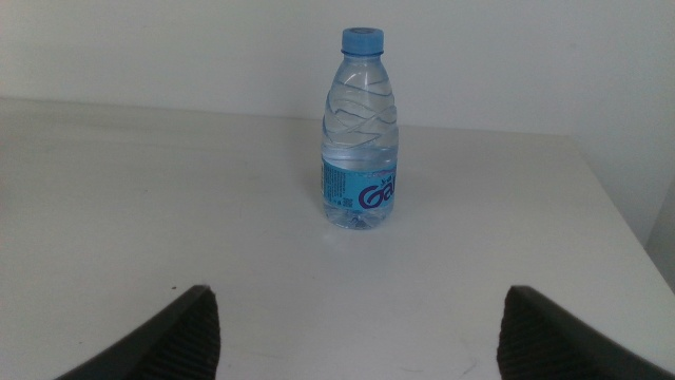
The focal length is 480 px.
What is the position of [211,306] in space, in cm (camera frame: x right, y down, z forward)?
(-2.9, 2.7, 11.2)

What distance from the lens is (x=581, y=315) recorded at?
341mm

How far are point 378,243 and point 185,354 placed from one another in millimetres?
321

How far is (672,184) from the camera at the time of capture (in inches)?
24.81

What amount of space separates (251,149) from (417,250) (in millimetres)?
255

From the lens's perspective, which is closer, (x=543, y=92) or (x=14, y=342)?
(x=14, y=342)

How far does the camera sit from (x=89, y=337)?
0.32 m

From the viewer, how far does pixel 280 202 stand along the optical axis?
0.46 m

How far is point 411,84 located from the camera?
0.61 metres

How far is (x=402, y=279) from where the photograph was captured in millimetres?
370

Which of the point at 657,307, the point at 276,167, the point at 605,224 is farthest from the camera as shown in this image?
the point at 276,167

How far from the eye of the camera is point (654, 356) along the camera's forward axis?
0.31 meters

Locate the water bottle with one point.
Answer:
[359,133]

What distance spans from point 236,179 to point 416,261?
21.3cm

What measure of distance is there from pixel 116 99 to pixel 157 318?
0.66 metres

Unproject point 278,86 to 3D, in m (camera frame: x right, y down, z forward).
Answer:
(-0.078, -0.137, 0.632)

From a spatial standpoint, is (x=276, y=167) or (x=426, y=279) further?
(x=276, y=167)

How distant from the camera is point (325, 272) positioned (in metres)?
0.38
